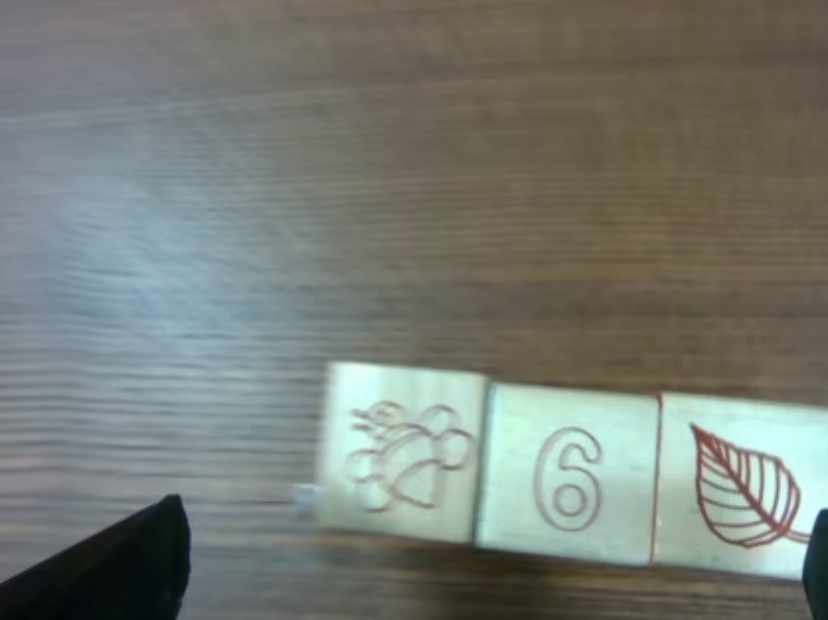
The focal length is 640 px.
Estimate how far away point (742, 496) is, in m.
0.11
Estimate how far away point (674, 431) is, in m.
0.11
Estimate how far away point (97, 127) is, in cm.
16.5
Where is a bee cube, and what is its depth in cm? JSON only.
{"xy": [400, 433], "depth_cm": 11.6}
